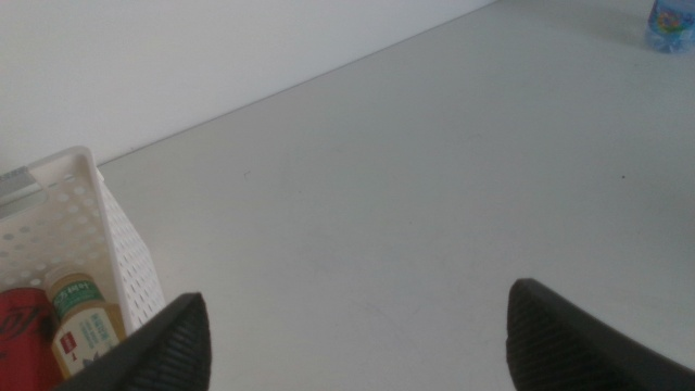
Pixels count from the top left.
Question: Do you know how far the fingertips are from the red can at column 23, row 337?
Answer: 0.408 m

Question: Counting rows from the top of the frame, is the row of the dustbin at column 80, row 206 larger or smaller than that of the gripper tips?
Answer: smaller

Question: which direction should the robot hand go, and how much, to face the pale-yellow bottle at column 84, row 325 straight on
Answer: left: 0.216 m; down: 0.168 m

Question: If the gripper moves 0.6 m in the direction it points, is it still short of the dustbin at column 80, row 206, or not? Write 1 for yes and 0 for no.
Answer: 0

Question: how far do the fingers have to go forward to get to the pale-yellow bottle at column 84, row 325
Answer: 0.236 m

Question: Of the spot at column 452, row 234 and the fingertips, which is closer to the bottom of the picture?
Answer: the fingertips

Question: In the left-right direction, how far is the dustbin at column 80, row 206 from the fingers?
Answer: left: 0.251 m

